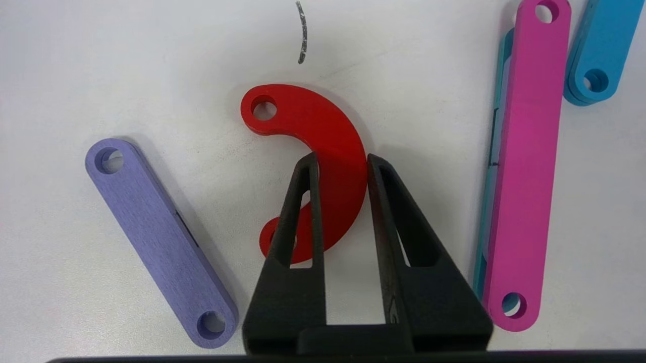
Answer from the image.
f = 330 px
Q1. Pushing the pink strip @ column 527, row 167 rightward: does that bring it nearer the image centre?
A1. no

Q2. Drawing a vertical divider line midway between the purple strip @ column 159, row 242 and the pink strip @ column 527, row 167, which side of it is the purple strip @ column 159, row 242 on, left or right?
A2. left

